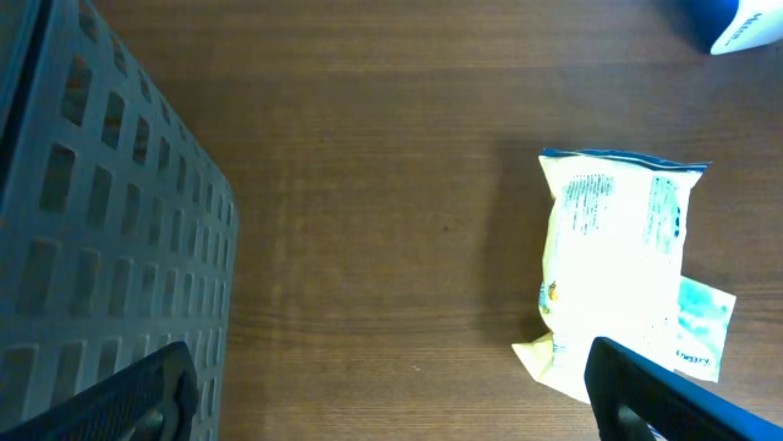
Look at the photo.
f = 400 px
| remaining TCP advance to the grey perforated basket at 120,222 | 9.4 cm |
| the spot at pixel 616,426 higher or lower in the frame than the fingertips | lower |
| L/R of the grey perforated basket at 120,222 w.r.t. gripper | left |
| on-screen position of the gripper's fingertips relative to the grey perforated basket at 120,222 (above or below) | below |
